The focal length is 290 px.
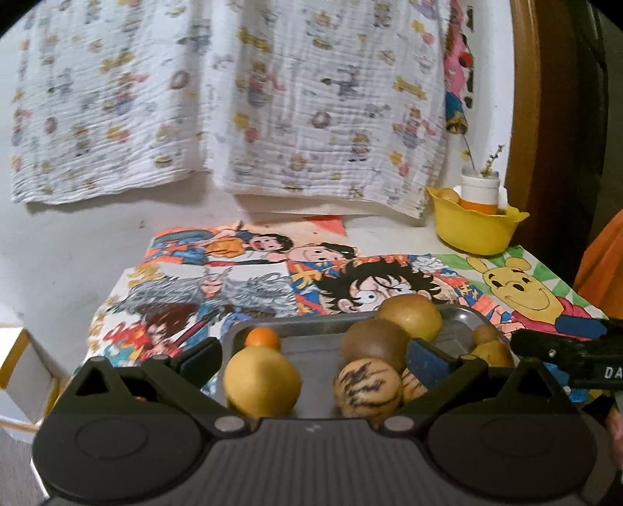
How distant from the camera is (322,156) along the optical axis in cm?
50.1

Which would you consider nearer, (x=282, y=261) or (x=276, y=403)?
(x=276, y=403)

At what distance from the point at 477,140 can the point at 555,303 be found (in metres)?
0.42

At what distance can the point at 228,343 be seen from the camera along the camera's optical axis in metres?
0.27

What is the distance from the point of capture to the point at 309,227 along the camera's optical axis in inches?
22.46

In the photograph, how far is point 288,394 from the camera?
0.19 m

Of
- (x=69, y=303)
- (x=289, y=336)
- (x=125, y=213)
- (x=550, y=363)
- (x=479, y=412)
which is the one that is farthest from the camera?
(x=69, y=303)

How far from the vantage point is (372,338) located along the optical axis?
0.24m

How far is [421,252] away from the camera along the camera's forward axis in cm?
51.5

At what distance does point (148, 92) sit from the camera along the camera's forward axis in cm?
37.9

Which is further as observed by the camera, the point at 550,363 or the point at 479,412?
the point at 550,363

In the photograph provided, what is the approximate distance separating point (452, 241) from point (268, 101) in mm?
427

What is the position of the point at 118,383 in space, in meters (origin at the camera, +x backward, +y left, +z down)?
(-0.067, 0.059, 0.034)

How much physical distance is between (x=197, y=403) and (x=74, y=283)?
0.71 meters

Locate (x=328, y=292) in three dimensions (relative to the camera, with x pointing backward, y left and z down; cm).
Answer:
(-38.4, -1.9, 3.0)

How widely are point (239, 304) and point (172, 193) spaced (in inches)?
12.15

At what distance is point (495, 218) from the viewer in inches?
16.81

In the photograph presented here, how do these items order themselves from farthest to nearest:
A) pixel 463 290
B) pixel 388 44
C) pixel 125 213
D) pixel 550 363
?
pixel 125 213 → pixel 388 44 → pixel 463 290 → pixel 550 363

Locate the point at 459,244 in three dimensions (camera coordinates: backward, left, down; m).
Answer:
(-0.505, -0.280, -0.049)

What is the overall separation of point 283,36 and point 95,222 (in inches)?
20.62

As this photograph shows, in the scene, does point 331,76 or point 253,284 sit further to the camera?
point 331,76

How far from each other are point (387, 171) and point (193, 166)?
0.37m

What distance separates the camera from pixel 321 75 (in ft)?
1.41
